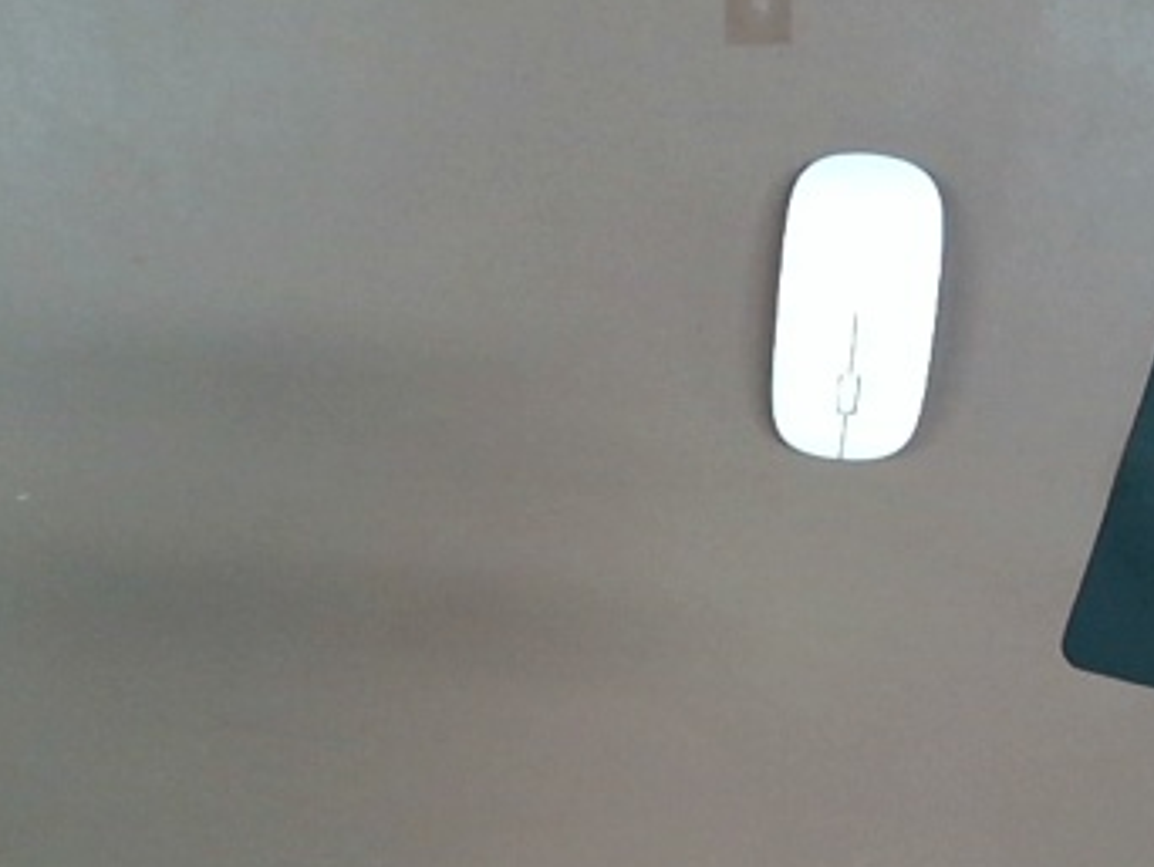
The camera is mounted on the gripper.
What length does the mouse at pixel (865,210) have?
114 mm
The mouse at pixel (865,210) width?
58 mm
What's the camera's distance to the mouse at pixel (865,210)?
473 mm
